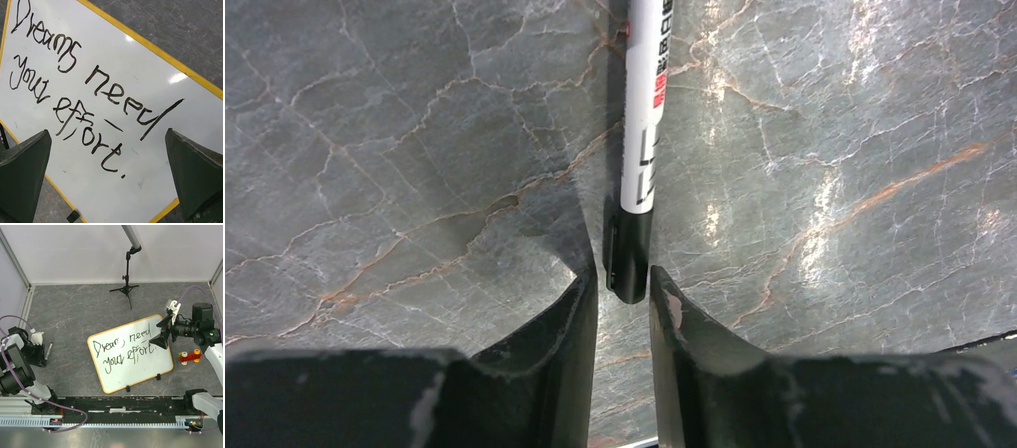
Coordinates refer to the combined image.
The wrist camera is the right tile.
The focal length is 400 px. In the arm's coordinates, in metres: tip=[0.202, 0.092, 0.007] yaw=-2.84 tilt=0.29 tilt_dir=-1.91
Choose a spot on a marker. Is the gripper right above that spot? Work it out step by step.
Marker: at (640, 140)
Going straight down, the gripper lands at: (621, 275)
Gap right in the picture ≈ 0.004 m
Gap up in the picture ≈ 0.057 m
Picture right, in the arm's axes = (cos(yaw), sin(yaw)) = (cos(-2.84), sin(-2.84)) = (-0.955, -0.297)
Picture up, in the arm's axes = (-sin(yaw), cos(yaw)) = (0.297, -0.955)
Move = gap right * picture right + gap up * picture up = 0.004 * (-0.955, -0.297) + 0.057 * (0.297, -0.955) = (0.013, -0.056) m
Target = tip + move = (0.202, 0.092) + (0.013, -0.056) = (0.215, 0.036) m
Length of the move = sqrt(0.013^2 + (-0.056)^2) = 0.057 m
Lined up (within 0.02 m)? 0.057 >= 0.02, so no
